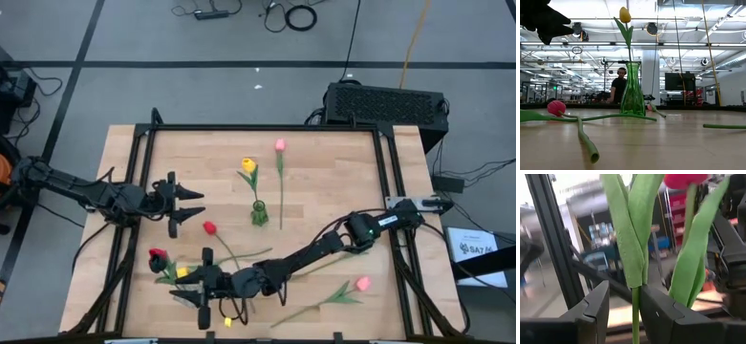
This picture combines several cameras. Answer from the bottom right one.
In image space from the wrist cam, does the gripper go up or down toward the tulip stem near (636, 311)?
Needs to go down.
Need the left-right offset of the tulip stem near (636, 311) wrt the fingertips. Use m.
My estimate is 0.007 metres right.
